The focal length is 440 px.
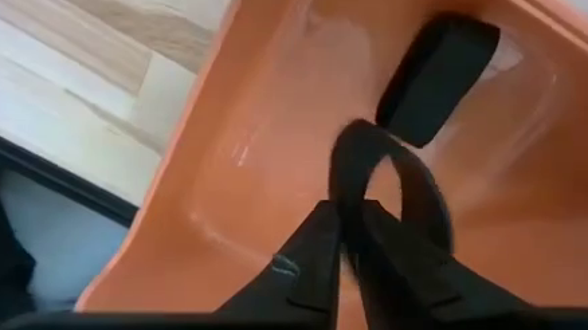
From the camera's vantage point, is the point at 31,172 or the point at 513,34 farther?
the point at 31,172

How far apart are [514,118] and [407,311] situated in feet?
0.462

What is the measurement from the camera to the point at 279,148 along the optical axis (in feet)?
0.708

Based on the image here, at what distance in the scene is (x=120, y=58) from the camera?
0.681 feet

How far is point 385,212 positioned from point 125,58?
16.1 centimetres

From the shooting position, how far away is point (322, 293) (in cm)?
6.3

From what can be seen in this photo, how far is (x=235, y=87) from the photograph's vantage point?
189mm

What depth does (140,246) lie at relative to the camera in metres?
0.201

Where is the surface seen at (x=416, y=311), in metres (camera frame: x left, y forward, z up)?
(-0.018, 0.064, -0.022)

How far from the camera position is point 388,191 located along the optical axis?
20.5cm

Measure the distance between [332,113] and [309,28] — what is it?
0.040 m

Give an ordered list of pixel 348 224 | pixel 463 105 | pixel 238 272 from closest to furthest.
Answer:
pixel 348 224, pixel 463 105, pixel 238 272

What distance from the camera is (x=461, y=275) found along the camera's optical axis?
0.068m

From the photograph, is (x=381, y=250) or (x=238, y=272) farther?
(x=238, y=272)

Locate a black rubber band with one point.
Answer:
(385, 184)

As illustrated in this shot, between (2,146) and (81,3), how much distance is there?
0.376 ft

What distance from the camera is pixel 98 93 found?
0.730ft

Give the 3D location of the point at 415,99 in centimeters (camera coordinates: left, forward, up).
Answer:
(-4.6, 16.3, 2.5)
